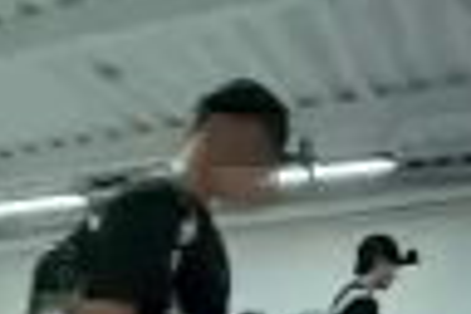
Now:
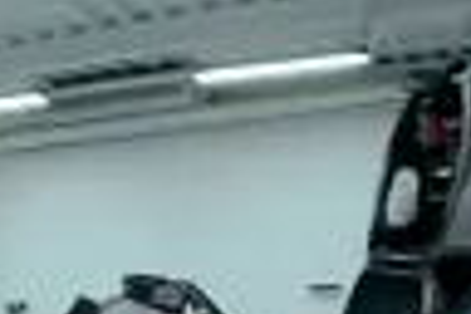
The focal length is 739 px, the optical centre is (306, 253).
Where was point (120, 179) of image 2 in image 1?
hidden
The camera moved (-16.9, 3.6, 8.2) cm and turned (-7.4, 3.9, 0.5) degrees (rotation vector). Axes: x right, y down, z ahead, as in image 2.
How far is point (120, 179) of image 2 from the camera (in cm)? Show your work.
Match in image 1: hidden, so can't triangulate
Depth by eye ≈ 500.0 cm
